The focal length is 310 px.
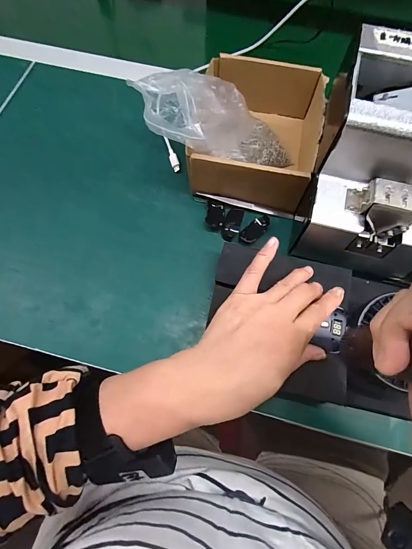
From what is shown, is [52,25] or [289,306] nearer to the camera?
[289,306]

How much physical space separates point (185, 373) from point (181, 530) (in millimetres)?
116

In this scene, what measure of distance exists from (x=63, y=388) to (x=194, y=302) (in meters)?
0.155

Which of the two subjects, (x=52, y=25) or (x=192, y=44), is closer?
(x=52, y=25)

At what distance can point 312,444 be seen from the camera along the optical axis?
43.5 cm

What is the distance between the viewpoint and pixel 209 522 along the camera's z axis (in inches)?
10.15

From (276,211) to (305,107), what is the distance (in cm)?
16.4

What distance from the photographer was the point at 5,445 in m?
0.217

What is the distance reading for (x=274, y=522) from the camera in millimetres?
275

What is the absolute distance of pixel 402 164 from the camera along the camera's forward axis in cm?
29.2

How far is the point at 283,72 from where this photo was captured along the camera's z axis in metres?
0.403

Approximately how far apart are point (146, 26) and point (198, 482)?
1.480 meters

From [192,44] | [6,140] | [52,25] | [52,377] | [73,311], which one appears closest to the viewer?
[52,377]

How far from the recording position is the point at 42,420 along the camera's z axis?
219 millimetres

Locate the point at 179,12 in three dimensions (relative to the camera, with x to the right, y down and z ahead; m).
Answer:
(-0.103, -1.026, 1.230)

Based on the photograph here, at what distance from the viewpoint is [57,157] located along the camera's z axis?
0.493 m

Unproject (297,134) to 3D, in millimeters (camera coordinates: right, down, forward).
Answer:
(125, -193, 433)

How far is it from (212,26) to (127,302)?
2.457 feet

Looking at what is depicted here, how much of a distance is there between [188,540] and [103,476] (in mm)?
82

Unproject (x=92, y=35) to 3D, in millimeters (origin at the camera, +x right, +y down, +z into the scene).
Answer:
(-404, -852, 1120)

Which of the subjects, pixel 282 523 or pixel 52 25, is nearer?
pixel 282 523

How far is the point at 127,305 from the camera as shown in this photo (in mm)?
339

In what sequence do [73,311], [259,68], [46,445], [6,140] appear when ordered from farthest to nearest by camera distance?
[6,140] > [259,68] > [73,311] > [46,445]
